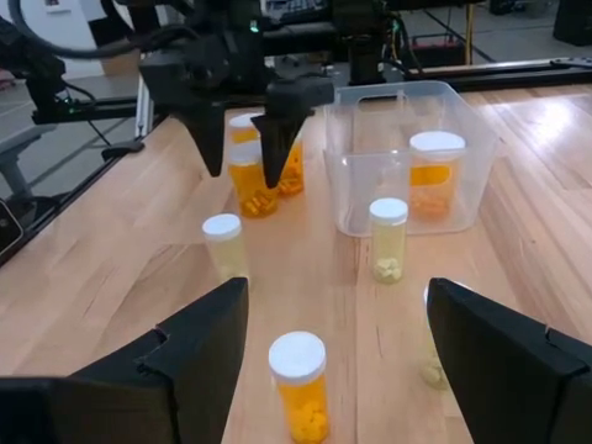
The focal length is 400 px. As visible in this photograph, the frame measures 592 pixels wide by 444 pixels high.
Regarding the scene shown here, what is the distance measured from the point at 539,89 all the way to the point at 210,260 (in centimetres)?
61.7

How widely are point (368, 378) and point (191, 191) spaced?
291mm

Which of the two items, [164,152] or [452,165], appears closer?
[452,165]

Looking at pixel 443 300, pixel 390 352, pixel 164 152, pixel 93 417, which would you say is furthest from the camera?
pixel 164 152

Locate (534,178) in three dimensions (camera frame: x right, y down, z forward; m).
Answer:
(0.243, -0.045, 0.399)

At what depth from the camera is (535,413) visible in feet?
0.21

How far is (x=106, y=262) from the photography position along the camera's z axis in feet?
1.12

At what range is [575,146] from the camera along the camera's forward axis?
0.45 meters

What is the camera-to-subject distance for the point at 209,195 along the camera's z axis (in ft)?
1.41

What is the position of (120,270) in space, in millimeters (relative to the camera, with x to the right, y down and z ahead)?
(-143, 40, 329)

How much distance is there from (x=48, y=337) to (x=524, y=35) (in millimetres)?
4576

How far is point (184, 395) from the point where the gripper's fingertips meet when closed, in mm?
56

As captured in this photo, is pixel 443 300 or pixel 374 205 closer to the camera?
pixel 443 300

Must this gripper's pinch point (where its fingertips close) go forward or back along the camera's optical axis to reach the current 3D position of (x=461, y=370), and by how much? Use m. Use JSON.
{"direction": "back", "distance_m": 0.022}

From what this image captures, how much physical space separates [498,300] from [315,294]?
125 mm

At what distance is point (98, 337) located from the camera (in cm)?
27.0

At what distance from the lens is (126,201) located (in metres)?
0.43

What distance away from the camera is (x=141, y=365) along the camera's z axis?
0.06 meters

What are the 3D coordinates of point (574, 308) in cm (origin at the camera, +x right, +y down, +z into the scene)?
(18.1, 5.7, 25.3)

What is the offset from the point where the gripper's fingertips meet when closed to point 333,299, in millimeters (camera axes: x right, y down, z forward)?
(13, 36, 173)

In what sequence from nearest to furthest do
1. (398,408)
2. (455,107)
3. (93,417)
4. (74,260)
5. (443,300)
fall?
(93,417) → (443,300) → (398,408) → (74,260) → (455,107)

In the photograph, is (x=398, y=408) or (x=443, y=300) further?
(x=398, y=408)

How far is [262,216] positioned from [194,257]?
3.10 inches

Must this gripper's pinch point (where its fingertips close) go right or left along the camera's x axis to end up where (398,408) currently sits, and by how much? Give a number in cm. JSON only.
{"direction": "right", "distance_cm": 4.1}

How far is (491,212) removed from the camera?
35.5 centimetres

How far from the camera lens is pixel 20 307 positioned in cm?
30.2

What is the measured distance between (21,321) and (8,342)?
1.9 centimetres
